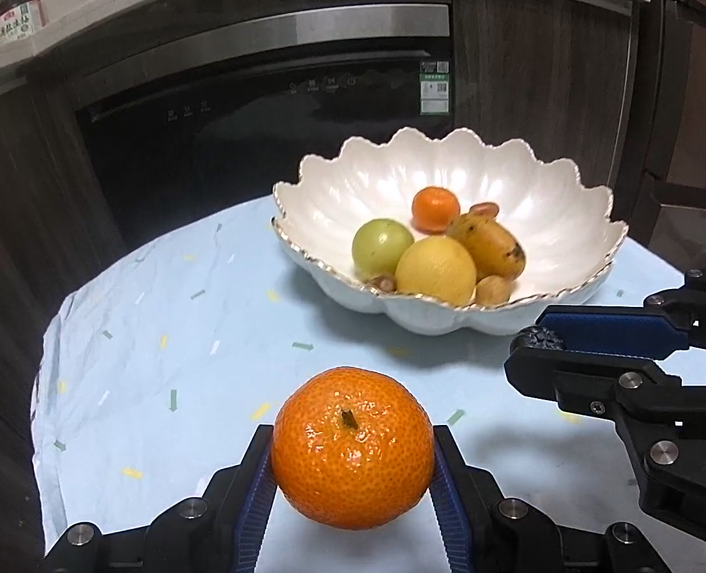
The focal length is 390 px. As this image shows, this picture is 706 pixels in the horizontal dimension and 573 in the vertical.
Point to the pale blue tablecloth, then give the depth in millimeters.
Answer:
[204,309], 307 millimeters

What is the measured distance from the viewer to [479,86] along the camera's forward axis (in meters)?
0.514

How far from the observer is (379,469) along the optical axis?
8.6 centimetres

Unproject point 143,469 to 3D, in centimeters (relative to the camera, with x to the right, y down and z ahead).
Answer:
(-12.8, 10.7, 19.4)

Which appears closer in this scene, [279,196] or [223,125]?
[279,196]

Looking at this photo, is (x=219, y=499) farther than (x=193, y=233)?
No

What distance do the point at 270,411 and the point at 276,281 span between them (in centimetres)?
12.9

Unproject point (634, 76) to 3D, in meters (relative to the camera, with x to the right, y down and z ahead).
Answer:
(0.475, -0.380, 0.475)

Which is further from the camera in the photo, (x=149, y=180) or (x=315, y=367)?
(x=149, y=180)

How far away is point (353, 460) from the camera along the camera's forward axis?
0.280ft

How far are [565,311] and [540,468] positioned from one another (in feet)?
0.350

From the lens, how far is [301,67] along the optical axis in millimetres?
490

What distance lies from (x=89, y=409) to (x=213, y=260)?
18.3 cm

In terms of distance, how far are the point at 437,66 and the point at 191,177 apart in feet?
1.352

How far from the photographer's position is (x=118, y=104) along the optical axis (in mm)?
484

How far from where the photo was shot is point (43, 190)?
0.462 m

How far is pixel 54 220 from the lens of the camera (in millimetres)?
493

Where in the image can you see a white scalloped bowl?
(548, 200)

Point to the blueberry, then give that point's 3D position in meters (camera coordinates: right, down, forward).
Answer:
(543, 339), at (0.068, 0.017, 0.129)

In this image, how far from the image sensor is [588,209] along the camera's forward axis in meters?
0.297
